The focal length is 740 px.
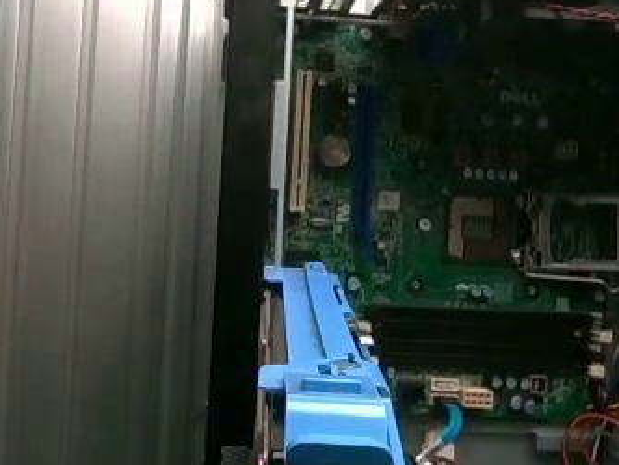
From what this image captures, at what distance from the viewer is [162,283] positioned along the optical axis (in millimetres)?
460

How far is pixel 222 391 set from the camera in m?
0.293

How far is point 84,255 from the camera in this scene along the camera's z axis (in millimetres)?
454

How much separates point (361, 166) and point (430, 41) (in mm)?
87

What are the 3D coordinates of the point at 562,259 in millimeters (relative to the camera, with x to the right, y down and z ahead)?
(157, 16, 469)

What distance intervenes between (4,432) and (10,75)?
223 mm

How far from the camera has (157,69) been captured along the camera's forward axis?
456 mm

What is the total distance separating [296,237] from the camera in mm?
455

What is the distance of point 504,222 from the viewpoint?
46.9 cm

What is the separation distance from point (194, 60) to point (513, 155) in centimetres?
21.0

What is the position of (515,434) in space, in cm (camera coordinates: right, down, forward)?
(13.2, 12.9, 48.6)

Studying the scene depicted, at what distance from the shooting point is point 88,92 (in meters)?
0.451

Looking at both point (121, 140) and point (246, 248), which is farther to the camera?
point (121, 140)

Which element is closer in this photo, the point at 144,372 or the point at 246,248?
the point at 246,248

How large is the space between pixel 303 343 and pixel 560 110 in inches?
14.03

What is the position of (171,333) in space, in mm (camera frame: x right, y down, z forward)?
(-87, 63, 461)

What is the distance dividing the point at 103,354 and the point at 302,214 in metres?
0.152

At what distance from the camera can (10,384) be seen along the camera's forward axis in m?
0.451

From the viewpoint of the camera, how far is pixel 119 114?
454 millimetres

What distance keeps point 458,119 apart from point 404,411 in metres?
0.184

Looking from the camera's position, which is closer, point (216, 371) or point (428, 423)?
point (216, 371)
